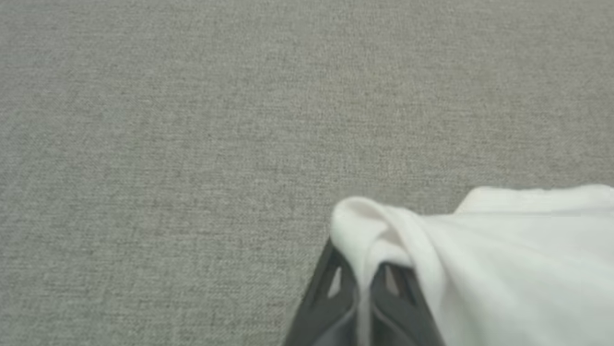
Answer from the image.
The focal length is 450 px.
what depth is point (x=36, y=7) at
The depth is 26.6 centimetres.
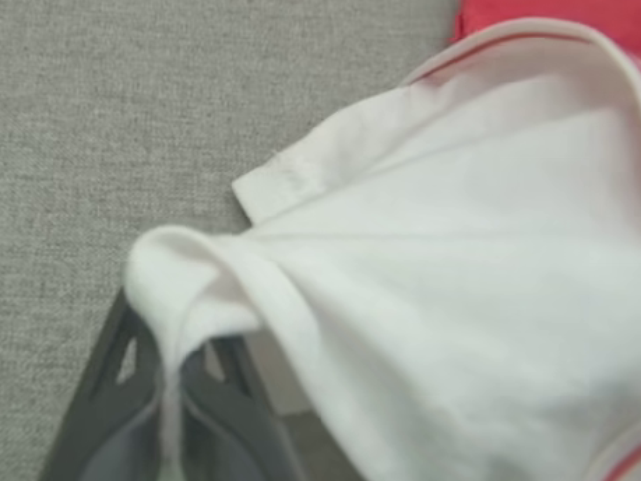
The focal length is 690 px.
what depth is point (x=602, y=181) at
The depth is 12.8 centimetres.
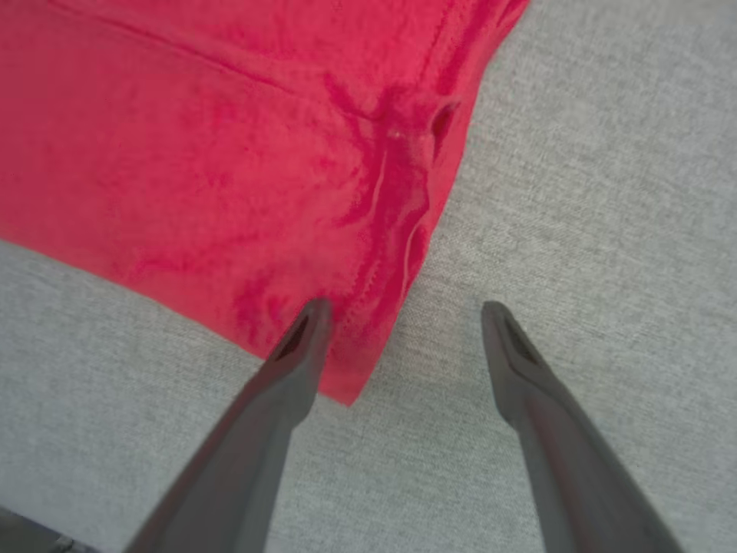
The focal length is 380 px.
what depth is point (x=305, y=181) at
The depth is 11.1 centimetres.
